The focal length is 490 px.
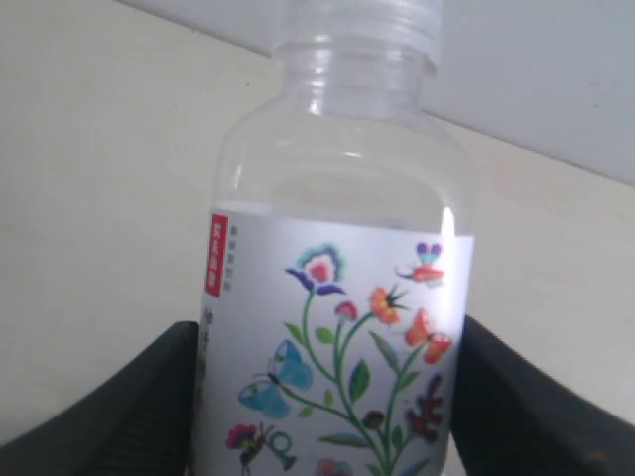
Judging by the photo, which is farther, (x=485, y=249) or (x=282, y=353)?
(x=485, y=249)

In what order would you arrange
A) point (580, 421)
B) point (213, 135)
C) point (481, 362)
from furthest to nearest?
point (213, 135) > point (481, 362) > point (580, 421)

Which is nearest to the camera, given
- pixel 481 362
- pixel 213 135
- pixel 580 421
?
pixel 580 421

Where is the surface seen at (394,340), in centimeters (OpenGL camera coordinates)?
(1.4, -2.2, -8.9)

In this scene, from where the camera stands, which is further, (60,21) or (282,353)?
(60,21)

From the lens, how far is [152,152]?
389mm

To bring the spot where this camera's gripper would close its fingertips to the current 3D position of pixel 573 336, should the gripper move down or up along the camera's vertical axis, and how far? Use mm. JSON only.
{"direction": "down", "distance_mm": 59}

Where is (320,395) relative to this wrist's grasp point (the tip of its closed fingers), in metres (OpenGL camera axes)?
(-0.001, 0.002, 0.032)

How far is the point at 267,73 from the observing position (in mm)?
415

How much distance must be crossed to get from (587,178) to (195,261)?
0.34 metres

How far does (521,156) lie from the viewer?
0.42 meters

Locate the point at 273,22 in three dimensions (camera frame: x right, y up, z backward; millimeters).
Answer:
(-32, 146, -364)

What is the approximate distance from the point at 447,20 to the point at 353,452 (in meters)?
0.27

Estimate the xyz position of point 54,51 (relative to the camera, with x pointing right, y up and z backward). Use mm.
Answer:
(-211, 136, -398)

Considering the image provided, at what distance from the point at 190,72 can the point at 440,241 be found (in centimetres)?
36.4

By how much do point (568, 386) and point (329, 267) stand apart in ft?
1.22

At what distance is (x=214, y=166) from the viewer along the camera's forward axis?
0.39m

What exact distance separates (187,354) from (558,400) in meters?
0.07

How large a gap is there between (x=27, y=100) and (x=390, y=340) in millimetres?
399

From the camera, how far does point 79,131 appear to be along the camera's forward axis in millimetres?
386

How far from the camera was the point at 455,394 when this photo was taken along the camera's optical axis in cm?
10.5

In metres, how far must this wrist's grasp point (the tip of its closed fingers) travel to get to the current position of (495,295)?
0.31

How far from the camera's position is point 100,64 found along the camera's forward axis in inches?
15.76

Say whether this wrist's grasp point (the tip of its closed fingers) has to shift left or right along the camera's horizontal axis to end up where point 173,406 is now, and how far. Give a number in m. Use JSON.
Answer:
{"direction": "left", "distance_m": 0.029}

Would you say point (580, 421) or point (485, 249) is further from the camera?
point (485, 249)

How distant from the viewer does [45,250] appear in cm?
36.4

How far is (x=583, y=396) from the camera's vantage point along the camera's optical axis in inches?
15.01
